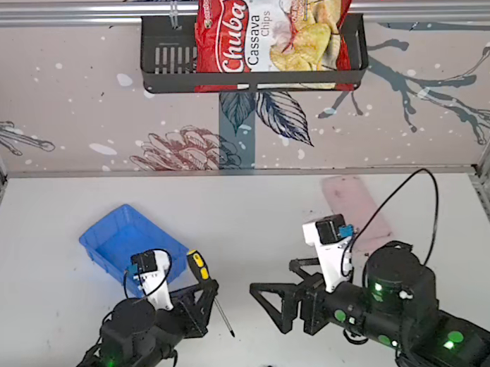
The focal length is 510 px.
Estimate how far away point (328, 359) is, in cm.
93.0
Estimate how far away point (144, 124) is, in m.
1.17
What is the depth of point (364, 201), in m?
1.17
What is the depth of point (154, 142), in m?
1.22
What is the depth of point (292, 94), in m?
1.13
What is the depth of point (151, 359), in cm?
70.3
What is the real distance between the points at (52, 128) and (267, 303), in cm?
74.1
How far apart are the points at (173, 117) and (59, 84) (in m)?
0.25
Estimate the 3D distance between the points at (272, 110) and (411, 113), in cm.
31.6
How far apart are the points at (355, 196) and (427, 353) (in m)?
0.65
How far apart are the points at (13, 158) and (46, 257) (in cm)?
31.4
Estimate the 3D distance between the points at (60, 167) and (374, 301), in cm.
90.8
